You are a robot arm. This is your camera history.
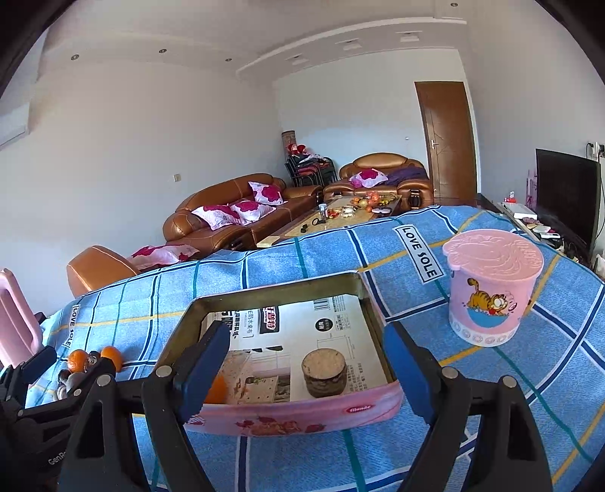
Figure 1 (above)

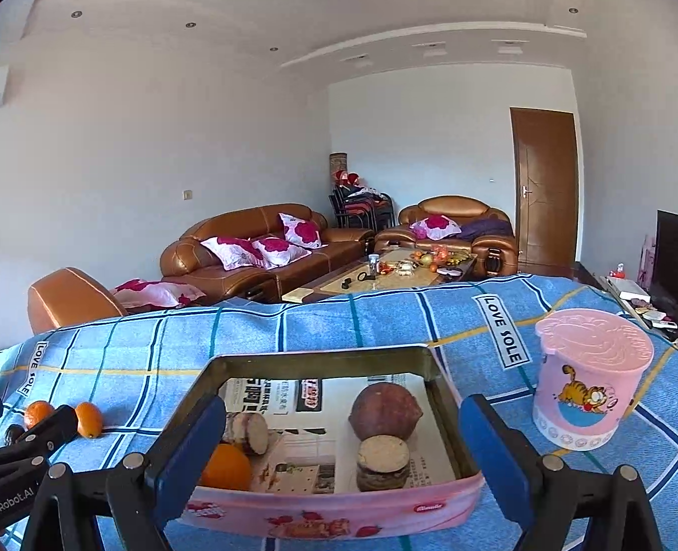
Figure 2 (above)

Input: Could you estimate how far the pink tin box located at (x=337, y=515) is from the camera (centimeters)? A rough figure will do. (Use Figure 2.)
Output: 12
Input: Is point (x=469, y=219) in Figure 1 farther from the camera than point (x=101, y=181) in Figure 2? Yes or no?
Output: No.
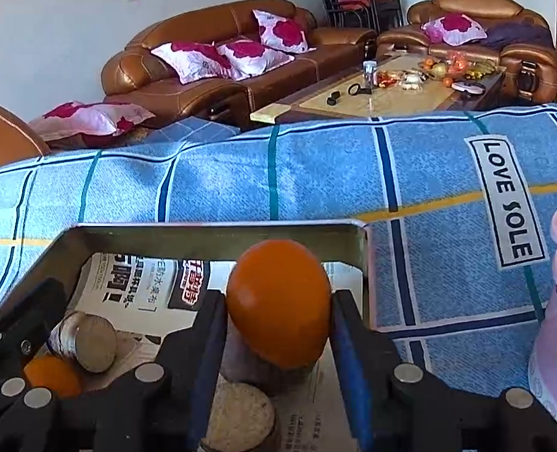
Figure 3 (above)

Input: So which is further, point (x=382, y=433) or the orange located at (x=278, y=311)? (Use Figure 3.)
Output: orange located at (x=278, y=311)
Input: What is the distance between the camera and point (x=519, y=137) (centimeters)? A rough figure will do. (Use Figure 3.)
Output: 23
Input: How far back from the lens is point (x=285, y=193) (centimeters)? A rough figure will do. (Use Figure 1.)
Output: 341
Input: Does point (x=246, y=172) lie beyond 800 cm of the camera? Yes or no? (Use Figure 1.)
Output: No.
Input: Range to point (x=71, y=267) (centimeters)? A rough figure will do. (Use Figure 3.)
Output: 24
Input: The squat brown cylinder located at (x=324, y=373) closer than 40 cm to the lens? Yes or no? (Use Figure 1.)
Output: Yes.
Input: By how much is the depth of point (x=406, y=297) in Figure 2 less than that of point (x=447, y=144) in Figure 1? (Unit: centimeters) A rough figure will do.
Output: 273
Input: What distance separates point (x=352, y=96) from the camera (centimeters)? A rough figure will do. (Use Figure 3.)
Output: 150
